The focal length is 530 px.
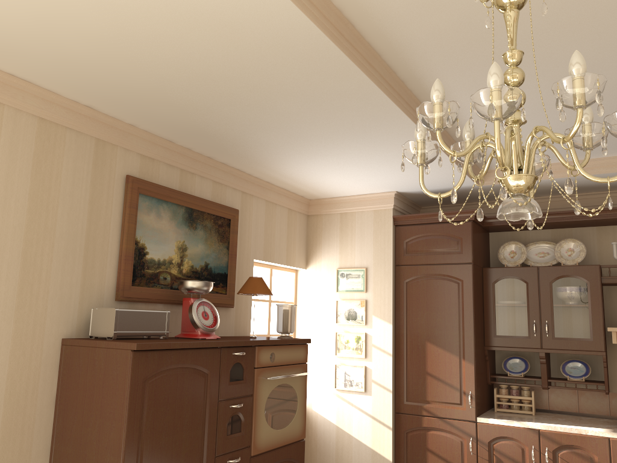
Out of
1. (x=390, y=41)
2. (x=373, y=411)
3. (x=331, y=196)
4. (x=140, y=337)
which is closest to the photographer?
(x=390, y=41)

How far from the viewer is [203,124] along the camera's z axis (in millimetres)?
2902

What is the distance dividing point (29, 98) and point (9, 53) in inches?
12.3

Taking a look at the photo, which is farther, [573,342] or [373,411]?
[373,411]

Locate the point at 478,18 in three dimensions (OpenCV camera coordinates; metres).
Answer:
(0.64, -0.80, 2.01)

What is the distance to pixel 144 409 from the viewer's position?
2352 mm

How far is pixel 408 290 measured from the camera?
163 inches

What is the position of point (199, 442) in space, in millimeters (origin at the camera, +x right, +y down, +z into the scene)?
(-537, 1042, 2636)

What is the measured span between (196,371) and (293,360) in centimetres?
89

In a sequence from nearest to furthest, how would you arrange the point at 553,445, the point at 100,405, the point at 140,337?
the point at 100,405 → the point at 140,337 → the point at 553,445

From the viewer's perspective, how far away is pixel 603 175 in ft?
11.9

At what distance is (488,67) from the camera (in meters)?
2.38

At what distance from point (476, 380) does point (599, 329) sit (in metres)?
0.91

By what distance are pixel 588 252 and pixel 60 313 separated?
12.0ft

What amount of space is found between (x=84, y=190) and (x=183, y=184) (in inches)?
28.6

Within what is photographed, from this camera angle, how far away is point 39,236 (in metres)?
2.48

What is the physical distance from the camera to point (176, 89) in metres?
2.47

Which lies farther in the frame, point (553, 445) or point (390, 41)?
point (553, 445)

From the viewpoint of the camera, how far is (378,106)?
259 cm

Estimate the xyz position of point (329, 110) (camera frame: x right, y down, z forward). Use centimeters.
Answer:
(10, -60, 266)

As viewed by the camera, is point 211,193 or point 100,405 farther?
point 211,193

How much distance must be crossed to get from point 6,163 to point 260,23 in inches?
52.3

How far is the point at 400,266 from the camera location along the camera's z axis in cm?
419
